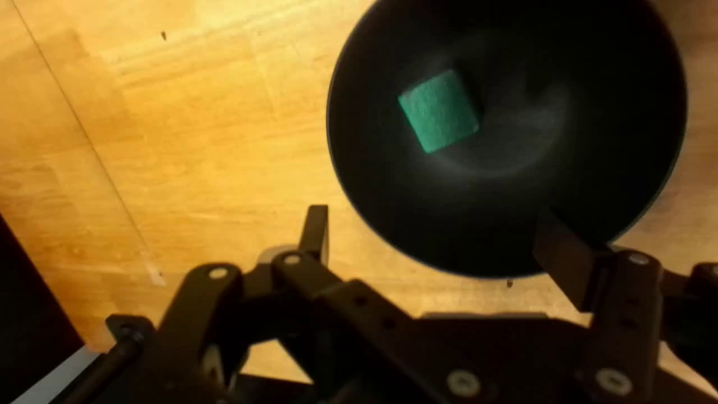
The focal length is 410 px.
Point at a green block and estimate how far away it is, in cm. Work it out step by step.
Location: (439, 111)
Endpoints: (410, 126), (474, 94)
Apparent size = √((474 − 410)² + (126 − 94)²) = 72 px
Actual size ≈ 4.4 cm
Depth = focal length × actual size ÷ apparent size = 410 × 4.4 ÷ 72 = 25.1 cm
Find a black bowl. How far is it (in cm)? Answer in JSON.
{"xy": [605, 129], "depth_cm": 23.5}
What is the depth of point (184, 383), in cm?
7.4
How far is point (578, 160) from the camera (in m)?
0.251
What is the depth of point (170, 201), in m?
0.427
